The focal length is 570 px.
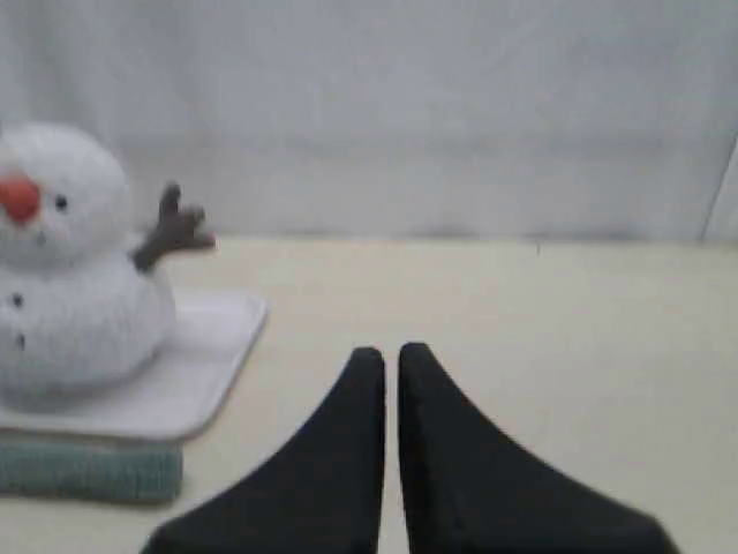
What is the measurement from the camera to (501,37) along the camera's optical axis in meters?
0.615

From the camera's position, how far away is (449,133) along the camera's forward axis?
669 mm

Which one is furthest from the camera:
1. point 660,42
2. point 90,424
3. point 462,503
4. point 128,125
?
point 128,125

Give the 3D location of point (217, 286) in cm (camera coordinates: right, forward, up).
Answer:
(-15.7, 59.4, -3.3)

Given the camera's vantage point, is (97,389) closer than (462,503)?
No

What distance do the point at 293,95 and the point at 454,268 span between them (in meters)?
0.272

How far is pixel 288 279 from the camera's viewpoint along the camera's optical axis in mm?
608

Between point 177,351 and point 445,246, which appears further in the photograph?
point 445,246

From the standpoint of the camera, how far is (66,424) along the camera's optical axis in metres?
0.413

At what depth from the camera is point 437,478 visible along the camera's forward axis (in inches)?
2.66

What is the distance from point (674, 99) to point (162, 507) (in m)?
0.632

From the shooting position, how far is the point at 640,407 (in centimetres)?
43.3

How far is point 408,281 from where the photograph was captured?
1.986 feet

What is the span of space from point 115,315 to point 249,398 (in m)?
0.116

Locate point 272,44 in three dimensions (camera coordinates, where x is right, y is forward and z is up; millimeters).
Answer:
(-106, 633, 233)

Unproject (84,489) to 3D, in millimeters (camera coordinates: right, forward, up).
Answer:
(-175, 355, -145)

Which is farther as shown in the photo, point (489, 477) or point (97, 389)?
point (97, 389)

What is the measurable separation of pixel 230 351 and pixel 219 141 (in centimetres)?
30.6

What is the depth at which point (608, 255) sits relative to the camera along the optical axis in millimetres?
663

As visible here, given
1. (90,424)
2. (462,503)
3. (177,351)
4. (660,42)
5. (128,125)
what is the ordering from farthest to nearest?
1. (128,125)
2. (660,42)
3. (177,351)
4. (90,424)
5. (462,503)

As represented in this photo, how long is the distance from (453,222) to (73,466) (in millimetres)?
497

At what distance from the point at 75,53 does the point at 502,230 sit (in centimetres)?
54.5

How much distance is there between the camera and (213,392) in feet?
1.458
